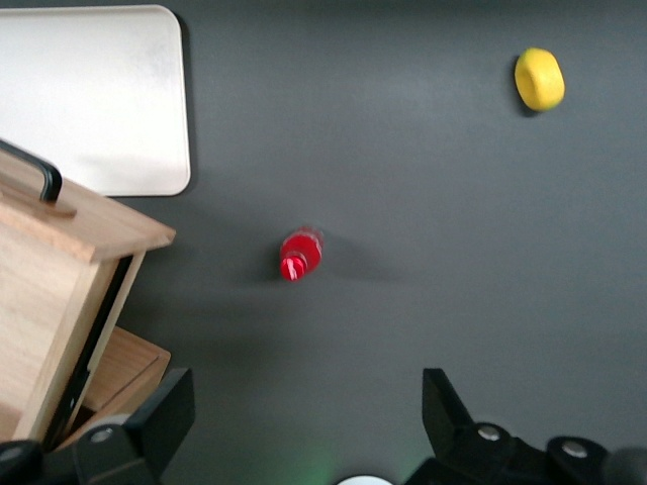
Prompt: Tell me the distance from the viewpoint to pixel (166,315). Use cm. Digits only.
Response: 64.5

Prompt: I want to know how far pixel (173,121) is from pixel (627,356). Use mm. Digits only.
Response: 824

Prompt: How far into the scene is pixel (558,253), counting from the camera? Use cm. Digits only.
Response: 61.4

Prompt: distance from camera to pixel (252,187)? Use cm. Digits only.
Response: 60.6

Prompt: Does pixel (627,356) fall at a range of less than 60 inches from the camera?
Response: yes

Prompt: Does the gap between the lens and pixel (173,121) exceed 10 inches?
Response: yes

